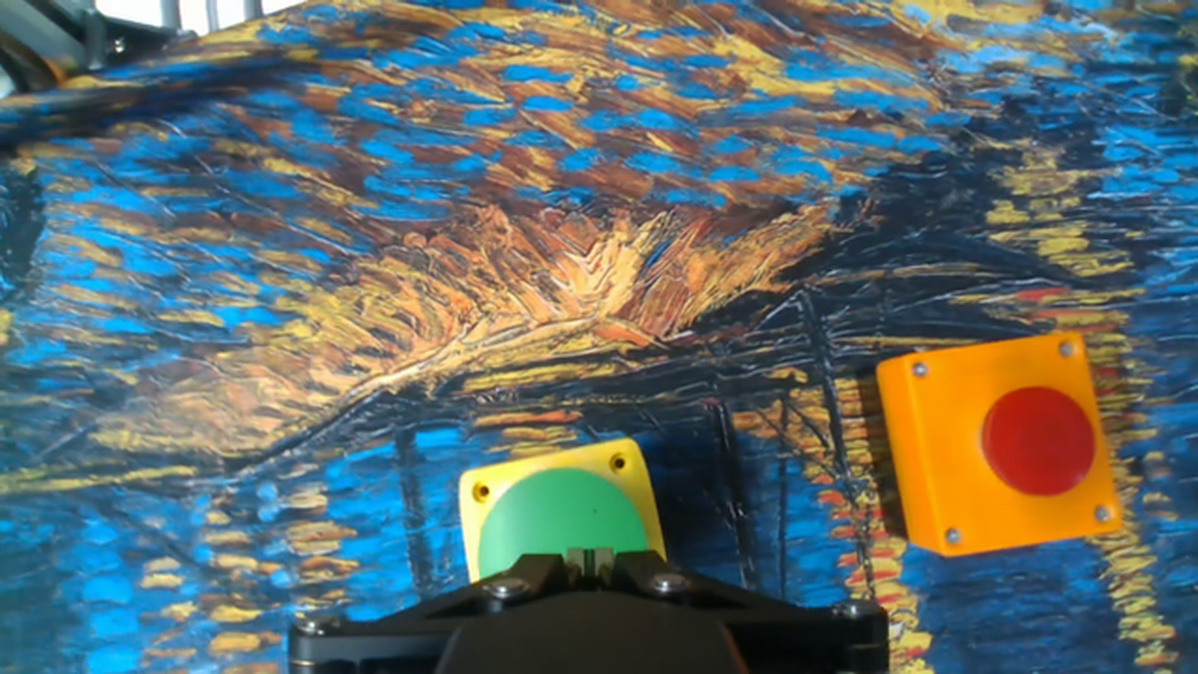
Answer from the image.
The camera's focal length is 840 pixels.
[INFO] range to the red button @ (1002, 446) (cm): 30
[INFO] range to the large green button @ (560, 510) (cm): 30
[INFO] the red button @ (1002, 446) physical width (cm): 4
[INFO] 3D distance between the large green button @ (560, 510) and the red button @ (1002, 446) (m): 0.16
